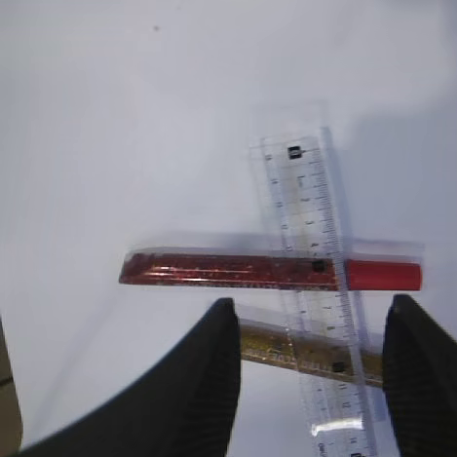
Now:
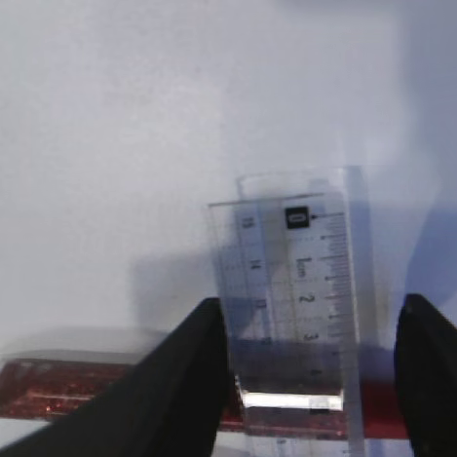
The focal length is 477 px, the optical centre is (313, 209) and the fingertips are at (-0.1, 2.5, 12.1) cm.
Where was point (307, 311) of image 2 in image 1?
[306, 206]
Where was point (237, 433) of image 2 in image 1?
[273, 288]
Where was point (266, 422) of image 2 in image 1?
[290, 279]
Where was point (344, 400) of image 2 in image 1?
[336, 272]
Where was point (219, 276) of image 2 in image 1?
[256, 190]
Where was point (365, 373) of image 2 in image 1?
[346, 253]
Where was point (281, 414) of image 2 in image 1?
[298, 273]
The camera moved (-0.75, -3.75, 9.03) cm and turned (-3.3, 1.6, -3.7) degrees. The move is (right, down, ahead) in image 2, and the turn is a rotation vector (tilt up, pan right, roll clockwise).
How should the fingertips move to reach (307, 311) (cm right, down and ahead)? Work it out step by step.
Match in image 1: (306, 206)
Lens distortion: small
With the camera's turn undone = (306, 206) rotated by (3.3, -1.6, 3.7) degrees = (294, 178)
Parallax in y = 178 − 311 = -133 px
Pixels from centre = 178 − 209 = -31 px
Depth = (focal length × move down − pixels from centre × move ahead) ÷ parallax = (477 × (-3.75) − (-31) × 9.03) ÷ (-133) = (-1788.75 − (-279.93)) ÷ (-133) = -1508.82 ÷ (-133) = 11.3 cm
Right of the camera = (x − centre x) × depth ÷ focal length = (307 − 313) × 11.3 ÷ 477 = -0.1 cm
Down from the camera = (y − centre y) × depth ÷ focal length = (311 − 209) × 11.3 ÷ 477 = 2.4 cm
Offset = (right, down, depth) − fingertips = (-0.1, 2.4, 11.3) − (-0.1, 2.5, 12.1) = (0.0, -0.1, -0.8) cm
Between the fingers? yes
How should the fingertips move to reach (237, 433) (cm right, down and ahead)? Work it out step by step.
Match in image 1: (273, 288)
Lens distortion: small
With the camera's turn undone = (273, 288) rotated by (3.3, -1.6, 3.7) degrees = (256, 257)
Parallax in y = 257 − 433 = -176 px
Pixels from centre = 257 − 209 = 48 px
Depth = (focal length × move down − pixels from centre × move ahead) ÷ parallax = (477 × (-3.75) − 48 × 9.03) ÷ (-176) = (-1788.75 − 433.44) ÷ (-176) = -2222.19 ÷ (-176) = 12.6 cm
Right of the camera = (x − centre x) × depth ÷ focal length = (237 − 313) × 12.6 ÷ 477 = -2.0 cm
Down from the camera = (y − centre y) × depth ÷ focal length = (433 − 209) × 12.6 ÷ 477 = 5.9 cm
Offset = (right, down, depth) − fingertips = (-2.0, 5.9, 12.6) − (-0.1, 2.5, 12.1) = (-1.9, 3.4, 0.5) cm
Between the fingers? no
